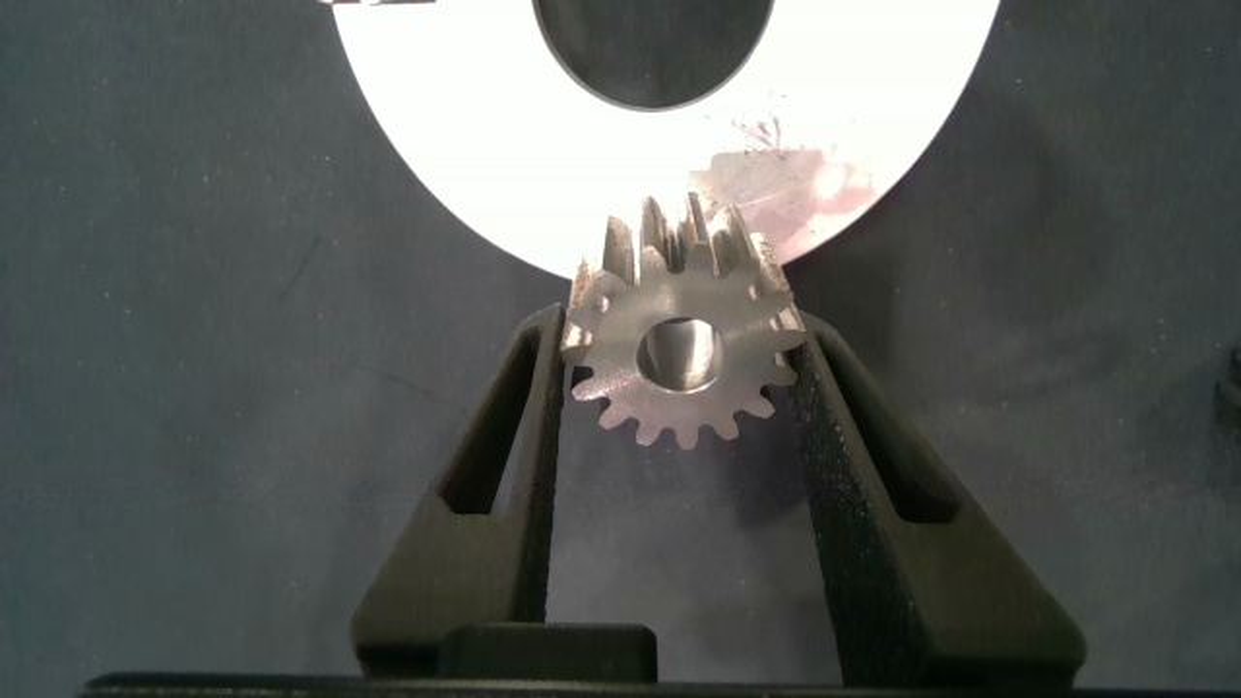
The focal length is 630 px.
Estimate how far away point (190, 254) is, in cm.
17.3
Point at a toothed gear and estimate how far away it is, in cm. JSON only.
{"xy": [679, 367], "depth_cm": 11.8}
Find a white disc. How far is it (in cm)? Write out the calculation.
Location: (799, 142)
Endpoints: (390, 138), (931, 138)
Span in pixels = 931 − 390 = 541 px
Physical span ≈ 12.2 cm
Distance from the camera = focal length × physical span ÷ span in pixels = 630 × 12.2 ÷ 541 = 14.2 cm
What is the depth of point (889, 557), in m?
0.073
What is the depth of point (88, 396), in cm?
20.1
